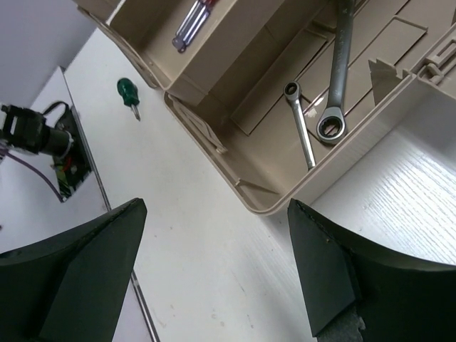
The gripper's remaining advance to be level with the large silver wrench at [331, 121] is 6.8 inches.
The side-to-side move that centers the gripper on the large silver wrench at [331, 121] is 5.0 inches right.
